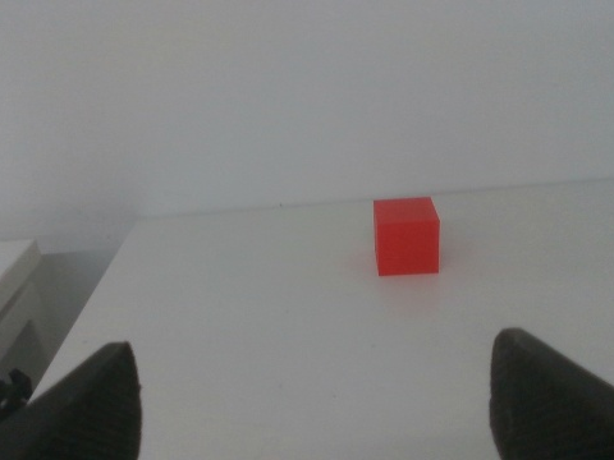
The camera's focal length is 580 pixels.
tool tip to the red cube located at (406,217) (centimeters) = 39.7
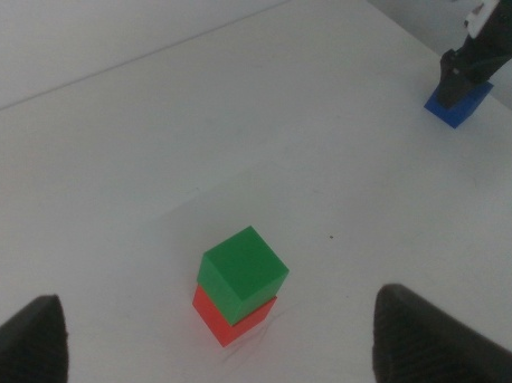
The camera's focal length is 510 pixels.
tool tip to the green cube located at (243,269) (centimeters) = 28.2
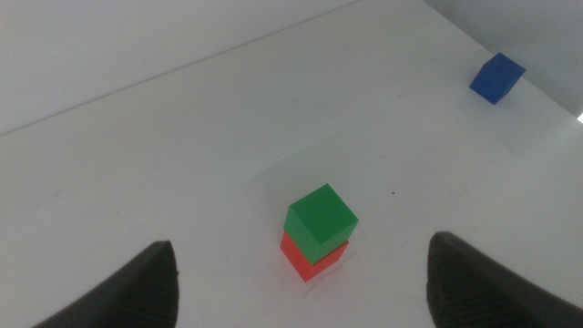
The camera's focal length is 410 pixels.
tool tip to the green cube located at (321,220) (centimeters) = 28.2
